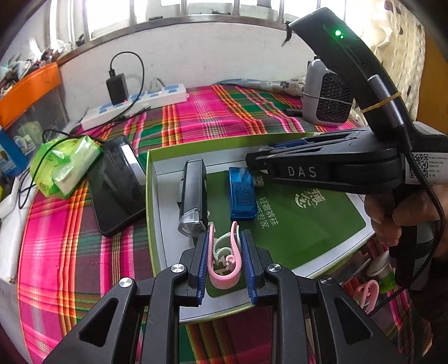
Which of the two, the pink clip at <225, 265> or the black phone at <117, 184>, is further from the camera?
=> Looks like the black phone.
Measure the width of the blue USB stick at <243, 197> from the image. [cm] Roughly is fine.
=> That'd be about 2 cm.
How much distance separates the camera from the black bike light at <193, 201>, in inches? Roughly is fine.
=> About 5 in from the camera.
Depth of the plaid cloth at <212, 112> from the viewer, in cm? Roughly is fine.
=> Approximately 30 cm.
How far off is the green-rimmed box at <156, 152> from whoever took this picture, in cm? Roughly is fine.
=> 16 cm or so.
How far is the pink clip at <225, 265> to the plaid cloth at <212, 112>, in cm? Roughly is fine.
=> Somewhere around 27 cm.
